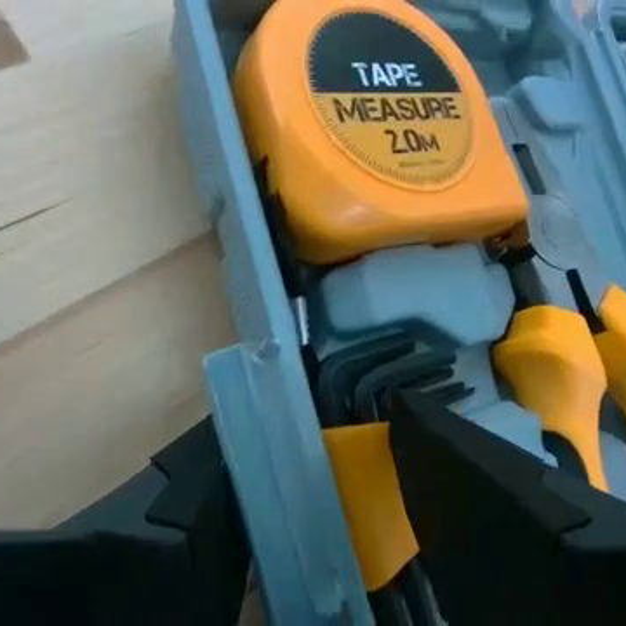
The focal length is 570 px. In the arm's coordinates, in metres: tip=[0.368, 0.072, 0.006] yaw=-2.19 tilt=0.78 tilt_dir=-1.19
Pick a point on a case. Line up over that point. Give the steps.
Case: at (246, 418)
Where the gripper would land: (338, 416)
Error right in the picture ≈ -0.027 m
Error up in the picture ≈ -0.003 m
Picture right, in the arm's axes = (cos(yaw), sin(yaw)) = (cos(-2.19), sin(-2.19)) = (-0.580, -0.814)
Picture up, in the arm's axes = (-sin(yaw), cos(yaw)) = (0.814, -0.580)
Move = error right * picture right + error up * picture up = -0.027 * (-0.580, -0.814) + (-0.003) * (0.814, -0.580) = (0.013, 0.024) m
Target = tip + move = (0.368, 0.072) + (0.013, 0.024) = (0.381, 0.096) m
Distance to move = sqrt(0.013^2 + 0.024^2) = 0.027 m
Lined up before the move (within 0.02 m)? 0.027 >= 0.02, so no
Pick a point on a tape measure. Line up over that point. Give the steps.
Tape measure: at (386, 129)
Where the gripper would land: (338, 416)
Error right in the picture ≈ -0.005 m, after correcting for the viewing angle (in raw pixels, the point is right of the landing spot)
Error up in the picture ≈ 0.047 m
Picture right, in the arm's axes = (cos(yaw), sin(yaw)) = (cos(-2.19), sin(-2.19)) = (-0.580, -0.814)
Picture up, in the arm's axes = (-sin(yaw), cos(yaw)) = (0.814, -0.580)
Move = error right * picture right + error up * picture up = -0.005 * (-0.580, -0.814) + 0.047 * (0.814, -0.580) = (0.041, -0.023) m
Target = tip + move = (0.368, 0.072) + (0.041, -0.023) = (0.409, 0.049) m
Distance to move = sqrt(0.041^2 + (-0.023)^2) = 0.047 m
Lined up before the move (within 0.02 m)? 0.047 >= 0.02, so no
